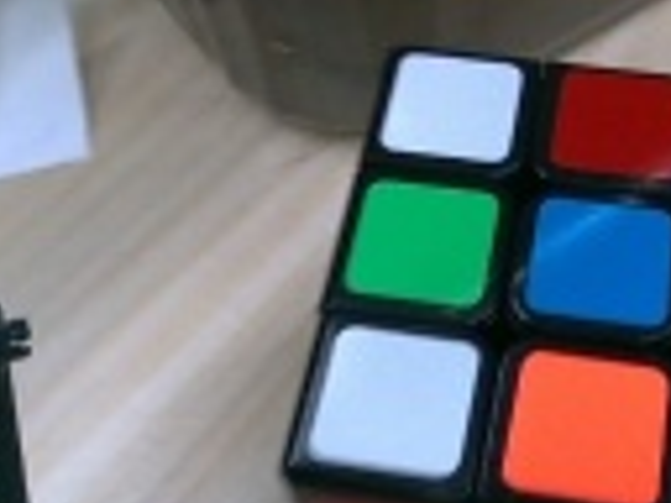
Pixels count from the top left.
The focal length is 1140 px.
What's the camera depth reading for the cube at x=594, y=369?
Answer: 10.8 cm or so.
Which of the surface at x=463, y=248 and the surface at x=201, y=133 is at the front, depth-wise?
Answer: the surface at x=463, y=248
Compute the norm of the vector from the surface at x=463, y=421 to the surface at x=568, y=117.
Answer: That's roughly 3.9 cm.
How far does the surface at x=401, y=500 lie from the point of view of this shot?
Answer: Approximately 10.5 cm.
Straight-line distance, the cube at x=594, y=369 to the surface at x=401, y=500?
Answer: Roughly 2.2 cm.
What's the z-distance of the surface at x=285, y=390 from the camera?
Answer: 17.7 cm.
